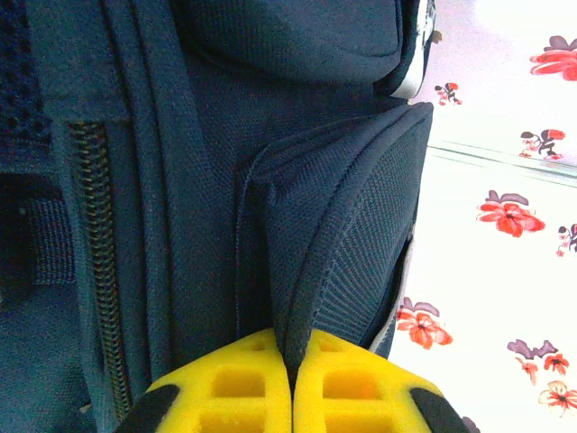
measured depth of the surface at column 117, row 200:
7 centimeters
the surface at column 345, row 201 vs the surface at column 380, row 420 nearer:
the surface at column 380, row 420
the surface at column 490, row 192-the surface at column 224, row 375 closer to camera:
the surface at column 224, row 375
depth reading for the surface at column 301, row 223:
8 centimeters
depth at the surface at column 82, row 83:
6 centimeters
